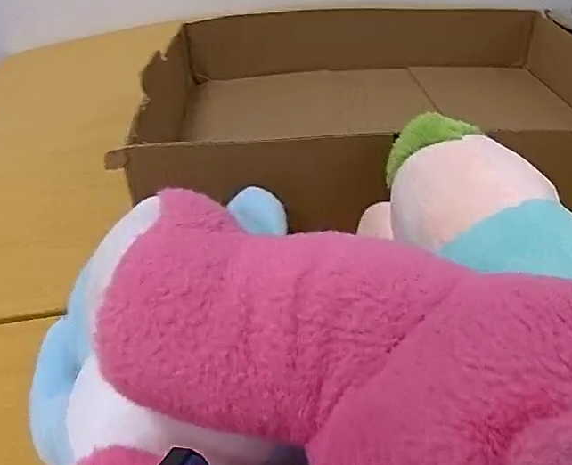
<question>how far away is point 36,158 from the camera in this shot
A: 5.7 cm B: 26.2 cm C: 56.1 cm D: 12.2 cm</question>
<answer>C</answer>
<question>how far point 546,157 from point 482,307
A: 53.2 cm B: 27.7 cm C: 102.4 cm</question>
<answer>B</answer>
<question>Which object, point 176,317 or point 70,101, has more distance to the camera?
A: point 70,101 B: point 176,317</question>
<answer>A</answer>
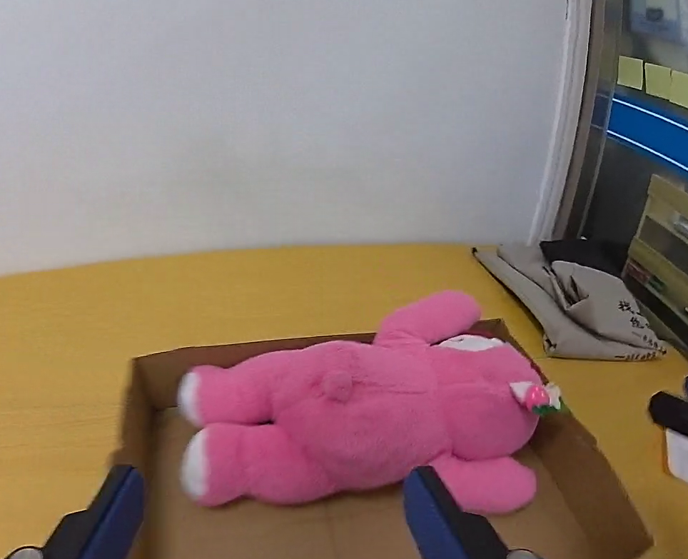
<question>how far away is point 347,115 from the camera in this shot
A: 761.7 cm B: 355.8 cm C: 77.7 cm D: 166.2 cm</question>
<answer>C</answer>
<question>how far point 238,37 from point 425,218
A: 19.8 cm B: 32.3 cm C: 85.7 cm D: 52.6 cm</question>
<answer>D</answer>
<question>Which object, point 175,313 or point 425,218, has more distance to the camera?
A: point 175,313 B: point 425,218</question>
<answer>B</answer>
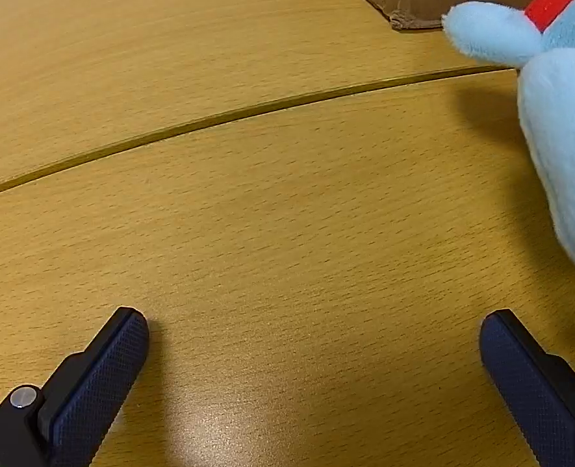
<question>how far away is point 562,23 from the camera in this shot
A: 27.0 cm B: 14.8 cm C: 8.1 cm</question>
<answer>C</answer>
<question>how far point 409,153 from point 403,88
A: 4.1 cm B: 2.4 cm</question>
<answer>A</answer>
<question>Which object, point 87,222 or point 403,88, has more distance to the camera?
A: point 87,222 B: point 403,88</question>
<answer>B</answer>
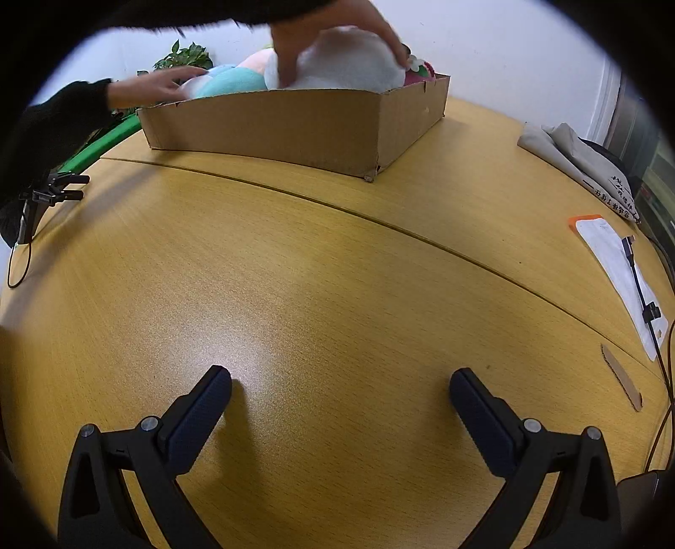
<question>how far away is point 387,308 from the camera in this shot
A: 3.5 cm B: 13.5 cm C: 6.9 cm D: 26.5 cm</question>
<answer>B</answer>
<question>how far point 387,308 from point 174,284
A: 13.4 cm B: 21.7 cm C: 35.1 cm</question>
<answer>A</answer>
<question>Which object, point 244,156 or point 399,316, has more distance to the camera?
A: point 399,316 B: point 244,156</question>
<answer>B</answer>
